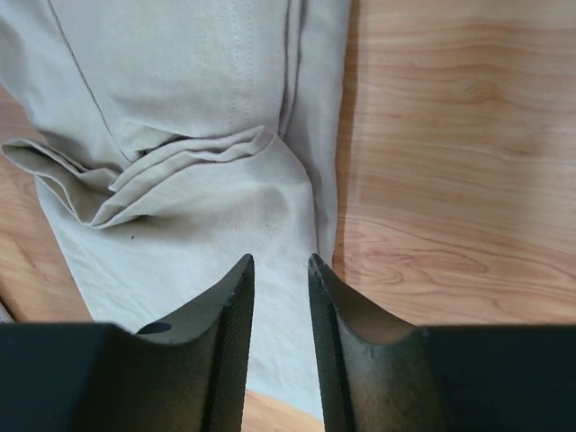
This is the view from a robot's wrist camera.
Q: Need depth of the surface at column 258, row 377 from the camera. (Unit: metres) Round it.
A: 0.24 metres.
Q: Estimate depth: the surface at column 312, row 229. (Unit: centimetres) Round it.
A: 16 centimetres.
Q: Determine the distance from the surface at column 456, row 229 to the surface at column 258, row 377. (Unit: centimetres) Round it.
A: 17 centimetres.
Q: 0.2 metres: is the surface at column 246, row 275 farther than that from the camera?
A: No.
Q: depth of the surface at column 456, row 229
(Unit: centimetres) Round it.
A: 15 centimetres.
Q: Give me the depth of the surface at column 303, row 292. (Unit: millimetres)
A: 184 millimetres.
